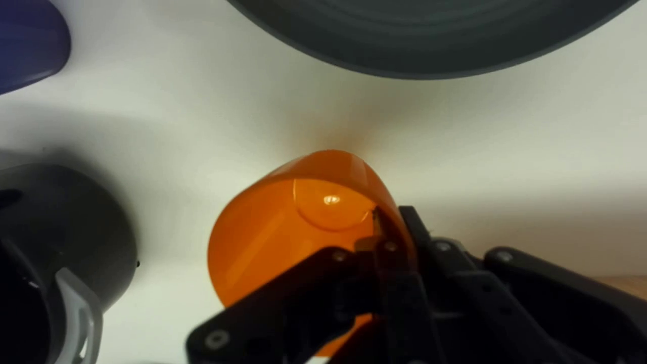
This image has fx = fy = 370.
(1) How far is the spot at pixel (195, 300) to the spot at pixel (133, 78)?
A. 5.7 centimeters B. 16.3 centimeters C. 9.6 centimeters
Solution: B.
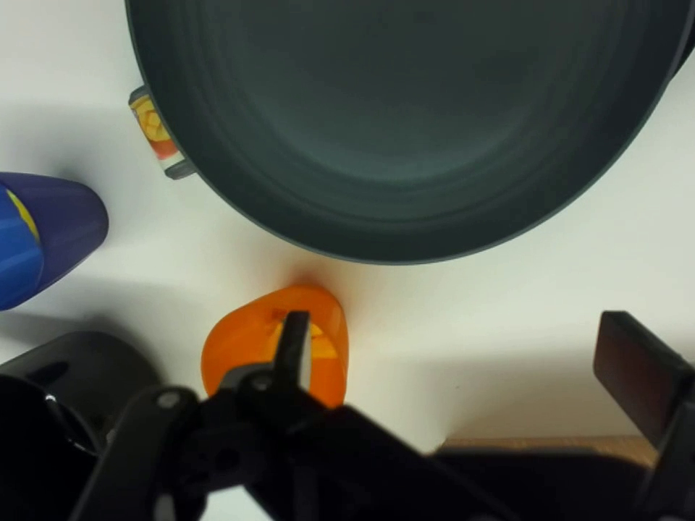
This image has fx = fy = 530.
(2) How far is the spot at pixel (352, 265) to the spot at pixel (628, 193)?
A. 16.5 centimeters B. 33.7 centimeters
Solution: A.
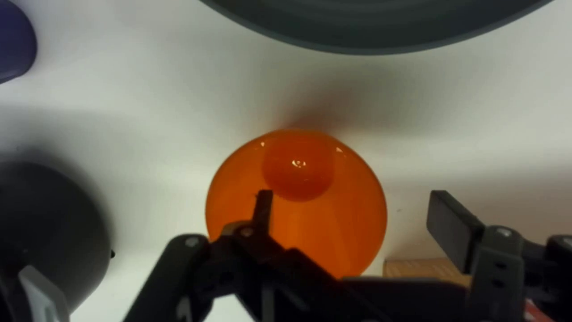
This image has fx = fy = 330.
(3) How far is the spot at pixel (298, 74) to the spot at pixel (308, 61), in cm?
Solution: 1.0 centimeters
